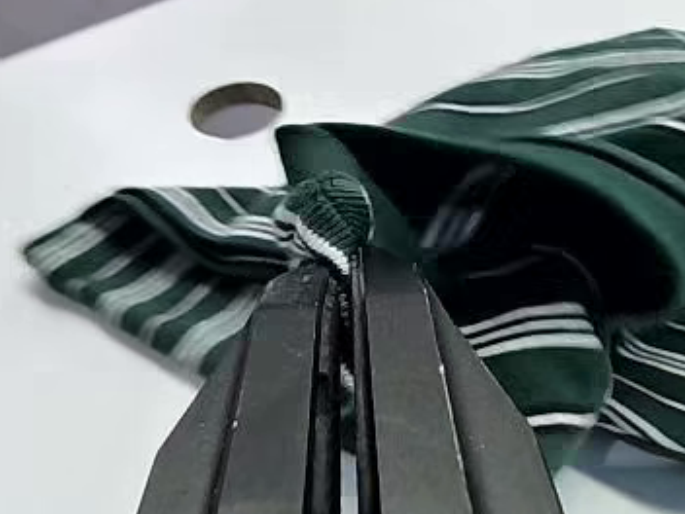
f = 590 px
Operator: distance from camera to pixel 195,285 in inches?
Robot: 8.6 in.
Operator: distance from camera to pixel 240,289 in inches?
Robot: 8.5 in.
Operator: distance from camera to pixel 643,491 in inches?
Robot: 6.9 in.
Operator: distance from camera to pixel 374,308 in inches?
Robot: 3.0 in.
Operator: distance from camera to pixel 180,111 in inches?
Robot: 12.2 in.
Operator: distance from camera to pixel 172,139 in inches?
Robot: 11.6 in.
